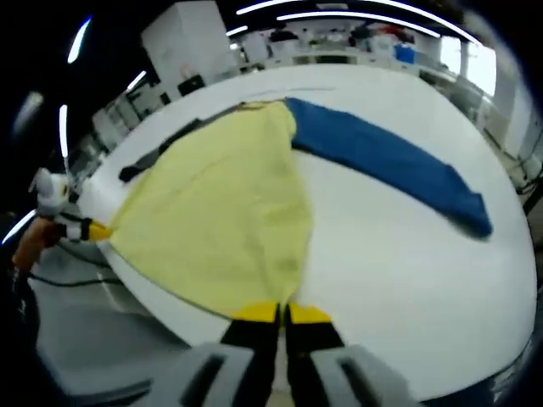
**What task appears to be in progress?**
Folding or spreading out clothing

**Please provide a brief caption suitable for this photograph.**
Robot grippers handling a garment

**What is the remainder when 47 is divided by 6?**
Five

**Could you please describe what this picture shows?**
Two grippers with yellow tips hold the edges of a yellow garment with a long blue sleeve on a white table, with a cluttered, brightly lit room behind it.

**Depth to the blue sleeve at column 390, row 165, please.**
6.9 inches

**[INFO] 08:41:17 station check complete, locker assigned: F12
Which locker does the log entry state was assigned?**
The log entry states that locker F12 was assigned.

